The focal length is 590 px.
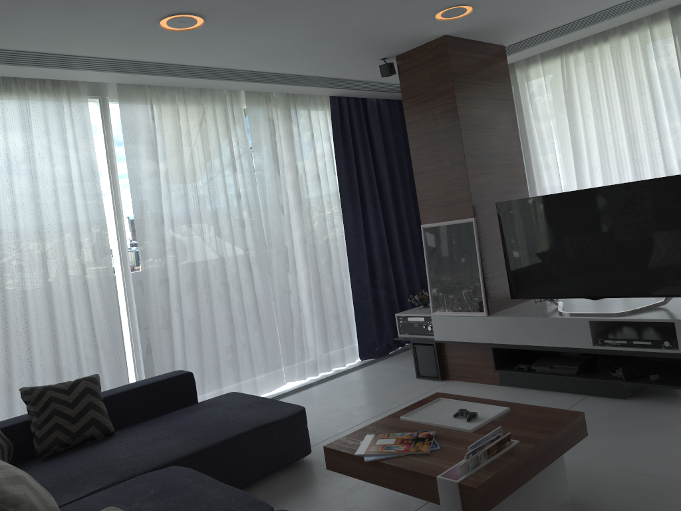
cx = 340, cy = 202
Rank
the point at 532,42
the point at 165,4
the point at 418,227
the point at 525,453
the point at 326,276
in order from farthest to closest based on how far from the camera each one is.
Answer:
the point at 418,227 → the point at 326,276 → the point at 532,42 → the point at 165,4 → the point at 525,453

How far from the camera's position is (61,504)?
8.03 ft

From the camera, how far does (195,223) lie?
4.63m

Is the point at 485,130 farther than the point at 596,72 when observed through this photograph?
No

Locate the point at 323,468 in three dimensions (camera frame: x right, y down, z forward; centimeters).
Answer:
(-9, 144, 318)

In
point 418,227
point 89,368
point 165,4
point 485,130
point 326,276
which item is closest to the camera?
point 165,4

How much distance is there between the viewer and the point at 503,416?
8.54ft

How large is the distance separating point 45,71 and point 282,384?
300 centimetres

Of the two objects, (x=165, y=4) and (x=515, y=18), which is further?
(x=515, y=18)

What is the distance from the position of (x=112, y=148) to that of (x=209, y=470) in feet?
8.21

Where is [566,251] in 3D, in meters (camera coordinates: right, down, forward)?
(1.49, 0.32, 3.89)

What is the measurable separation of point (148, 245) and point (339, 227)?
6.21 feet

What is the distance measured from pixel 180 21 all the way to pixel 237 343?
2556 mm

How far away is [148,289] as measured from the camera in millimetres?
4284

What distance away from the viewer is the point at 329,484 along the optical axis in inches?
117

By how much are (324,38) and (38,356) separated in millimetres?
2815

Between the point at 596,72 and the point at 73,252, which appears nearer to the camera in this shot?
the point at 73,252

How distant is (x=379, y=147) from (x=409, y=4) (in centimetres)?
255

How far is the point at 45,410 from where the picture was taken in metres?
3.11

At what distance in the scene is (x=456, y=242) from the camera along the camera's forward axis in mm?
4333

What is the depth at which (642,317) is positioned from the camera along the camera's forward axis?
11.2 feet

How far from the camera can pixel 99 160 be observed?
14.2 feet

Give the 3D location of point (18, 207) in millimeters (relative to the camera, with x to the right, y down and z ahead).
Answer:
(-2110, 32, 3855)
